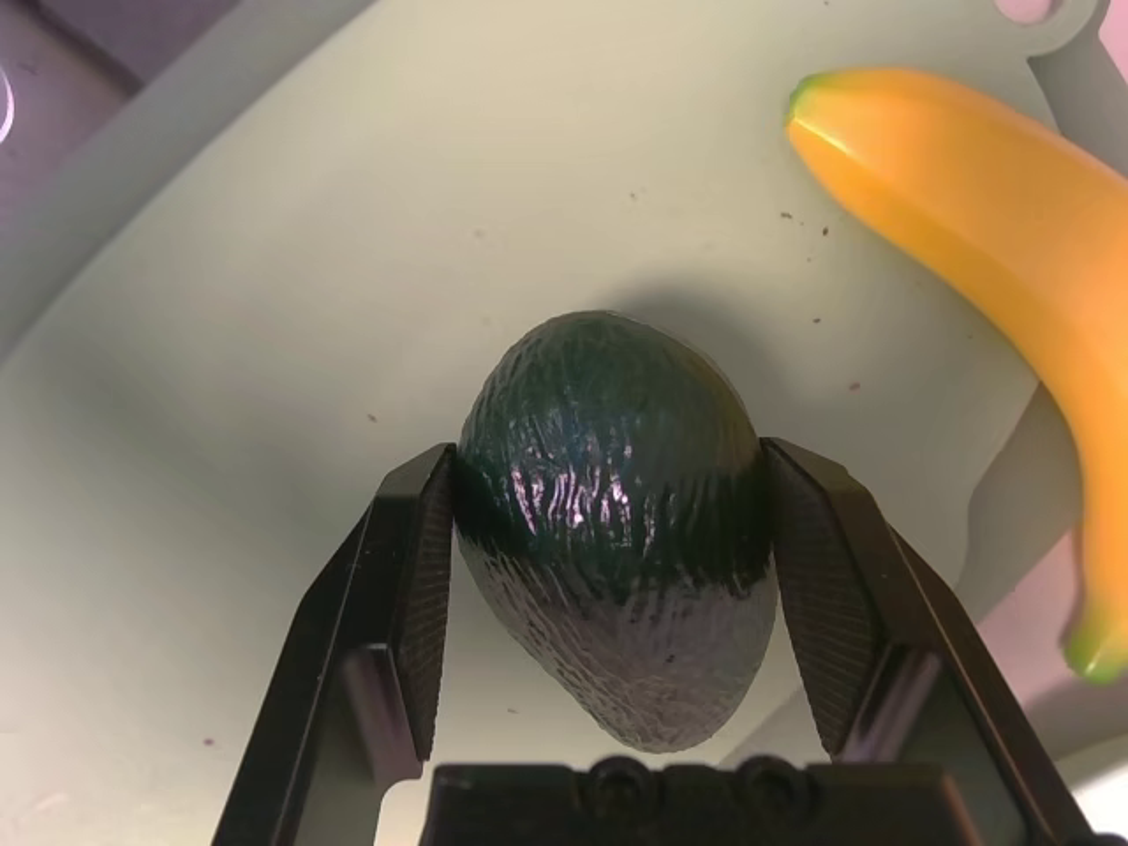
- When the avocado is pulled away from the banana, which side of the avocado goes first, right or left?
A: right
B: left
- B
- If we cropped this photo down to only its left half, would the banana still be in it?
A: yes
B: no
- B
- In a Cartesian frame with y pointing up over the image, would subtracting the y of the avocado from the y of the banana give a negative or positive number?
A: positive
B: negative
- A
